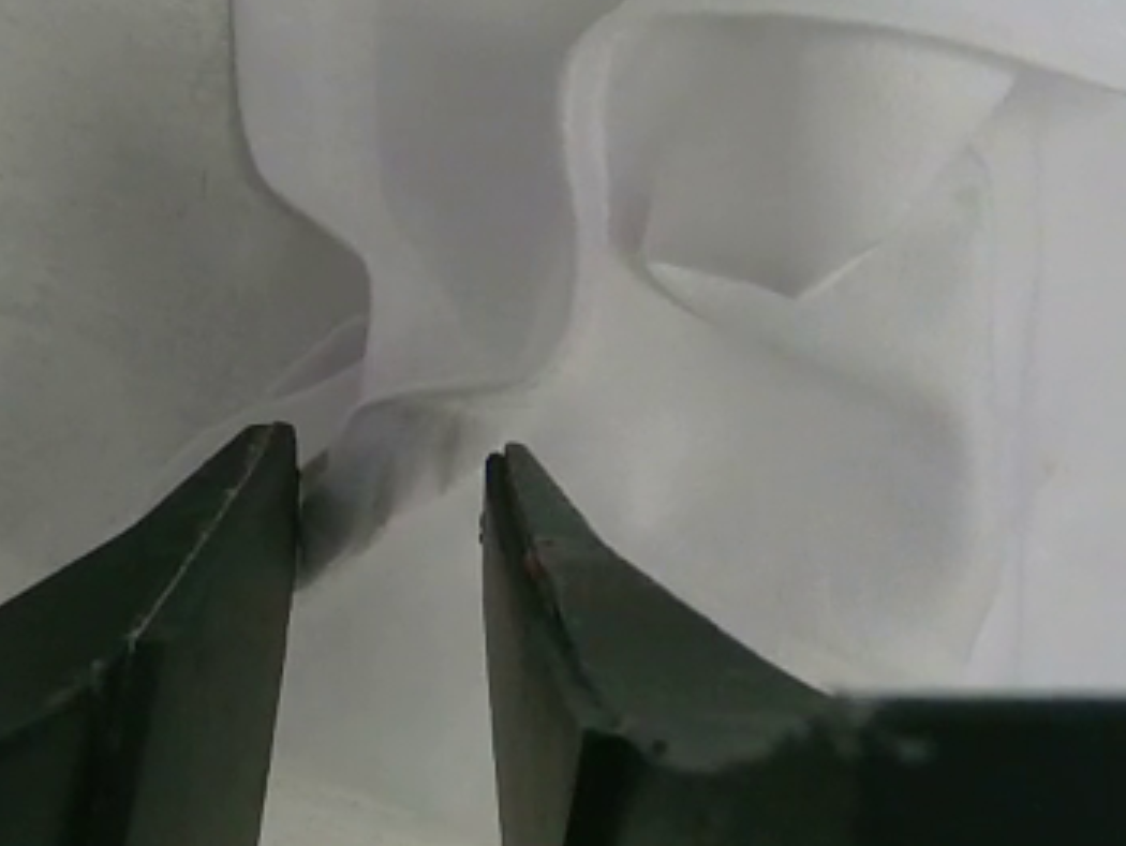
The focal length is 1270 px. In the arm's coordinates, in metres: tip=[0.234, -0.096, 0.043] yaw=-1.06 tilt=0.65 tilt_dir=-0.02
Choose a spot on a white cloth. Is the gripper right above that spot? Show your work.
White cloth: at (944, 239)
Where the gripper would land: (317, 372)
Error right in the image ≈ 0.082 m
Error up in the image ≈ 0.019 m
Image right, in the arm's axes = (cos(yaw), sin(yaw)) = (cos(-1.06), sin(-1.06)) = (0.489, -0.872)
Image up, in the arm's axes = (-sin(yaw), cos(yaw)) = (0.872, 0.489)
Move = error right × image right + error up × image up = 0.082 × (0.489, -0.872) + 0.019 × (0.872, 0.489) = (0.057, -0.062) m
Target = tip + move = (0.234, -0.096) + (0.057, -0.062) = (0.291, -0.158) m
Distance to move = √(0.057² + (-0.062)²) = 0.084 m
Lined up (within 0.02 m)? 0.084 ≥ 0.02, so no
